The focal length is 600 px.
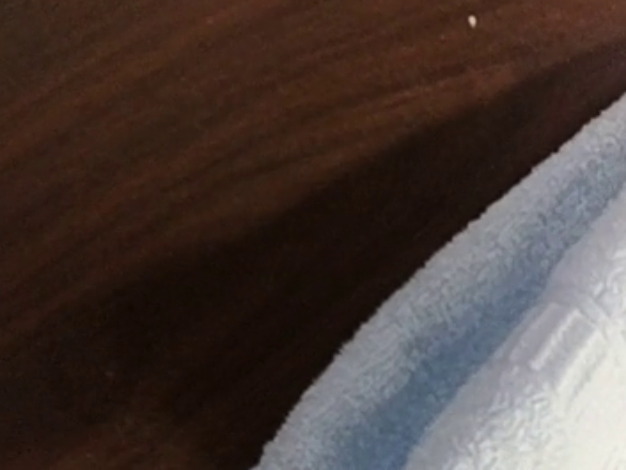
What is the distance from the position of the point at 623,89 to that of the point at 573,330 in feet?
0.308

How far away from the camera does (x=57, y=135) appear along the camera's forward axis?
0.448ft

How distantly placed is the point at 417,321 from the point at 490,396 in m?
0.026

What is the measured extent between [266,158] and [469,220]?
5.7 centimetres

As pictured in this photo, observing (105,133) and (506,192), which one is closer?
(105,133)

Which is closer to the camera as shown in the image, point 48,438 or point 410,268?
point 48,438

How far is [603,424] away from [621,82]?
113mm

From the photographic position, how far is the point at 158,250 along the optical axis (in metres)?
0.140

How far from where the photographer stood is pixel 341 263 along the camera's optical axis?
15.0cm

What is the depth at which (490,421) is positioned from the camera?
0.115m

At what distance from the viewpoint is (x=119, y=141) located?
0.460ft

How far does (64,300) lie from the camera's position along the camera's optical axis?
0.133m

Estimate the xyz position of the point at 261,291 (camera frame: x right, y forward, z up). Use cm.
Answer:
(-1.3, 14.5, -1.4)

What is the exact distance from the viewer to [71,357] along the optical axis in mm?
132

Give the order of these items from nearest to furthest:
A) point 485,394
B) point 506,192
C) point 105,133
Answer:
point 485,394 < point 105,133 < point 506,192

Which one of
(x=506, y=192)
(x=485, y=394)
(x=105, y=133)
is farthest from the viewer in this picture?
(x=506, y=192)

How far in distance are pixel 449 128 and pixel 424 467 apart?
9.3 centimetres

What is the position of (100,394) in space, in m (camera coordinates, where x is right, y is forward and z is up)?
(-0.051, 0.133, -0.037)

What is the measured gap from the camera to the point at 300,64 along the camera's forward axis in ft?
0.500

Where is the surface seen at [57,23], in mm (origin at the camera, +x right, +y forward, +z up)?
(-66, 139, 55)

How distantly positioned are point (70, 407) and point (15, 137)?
0.066m

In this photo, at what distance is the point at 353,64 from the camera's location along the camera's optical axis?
15.6 cm

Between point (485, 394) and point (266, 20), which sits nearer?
point (485, 394)
